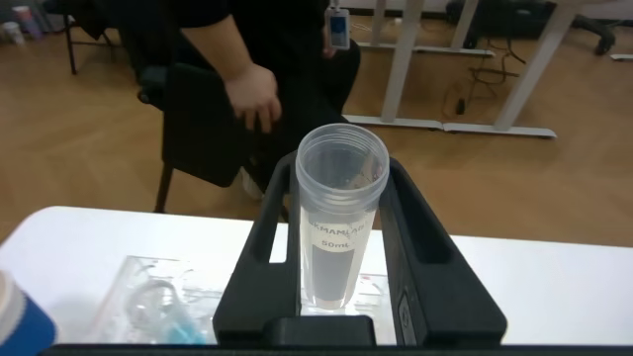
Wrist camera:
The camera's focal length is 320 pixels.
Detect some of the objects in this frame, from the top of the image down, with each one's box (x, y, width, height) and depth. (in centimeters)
- white metal table leg: [370, 0, 16, 46], 217.2 cm
- white metal table leg: [451, 0, 28, 49], 226.8 cm
- white metal table leg: [381, 0, 43, 123], 149.0 cm
- white metal table leg: [444, 3, 136, 134], 126.1 cm
- black chair: [572, 15, 43, 40], 227.0 cm
- white metal table leg: [344, 115, 99, 16], 167.7 cm
- clear plastic package: [85, 256, 311, 88], 26.3 cm

